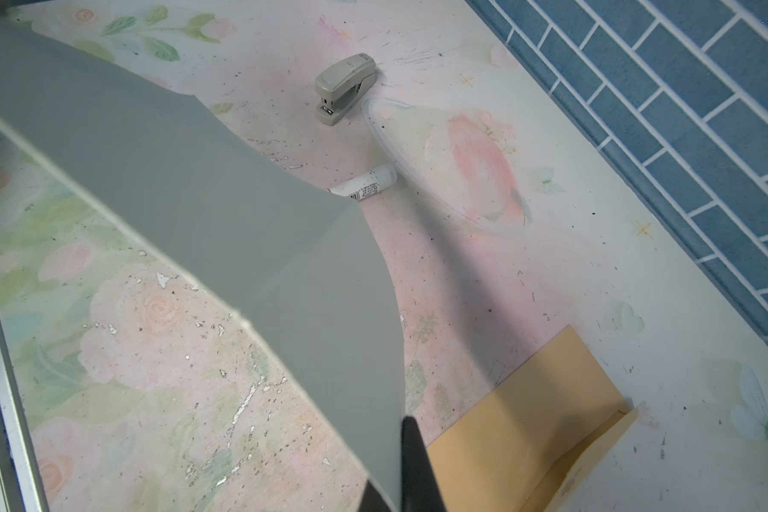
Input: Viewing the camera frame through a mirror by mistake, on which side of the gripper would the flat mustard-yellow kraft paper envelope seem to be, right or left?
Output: left
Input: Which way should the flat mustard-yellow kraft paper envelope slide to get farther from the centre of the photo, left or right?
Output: right
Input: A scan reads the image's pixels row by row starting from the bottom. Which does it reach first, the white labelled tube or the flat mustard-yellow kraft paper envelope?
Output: the flat mustard-yellow kraft paper envelope
